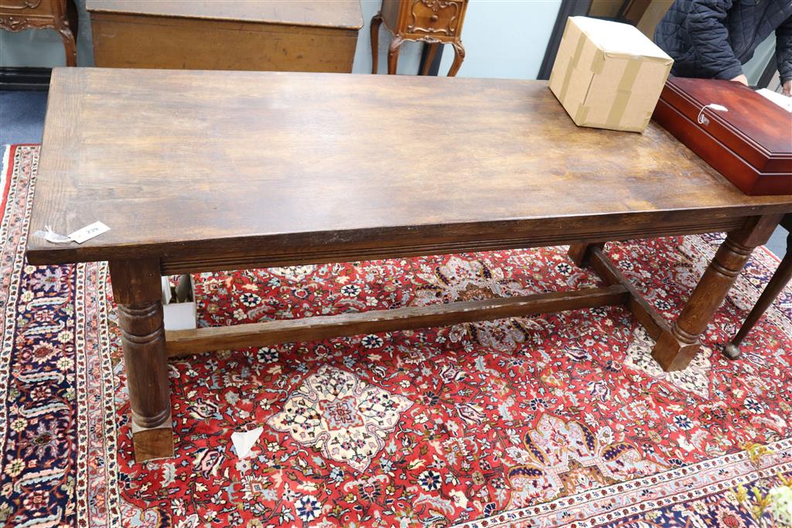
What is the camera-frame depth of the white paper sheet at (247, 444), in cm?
187.2
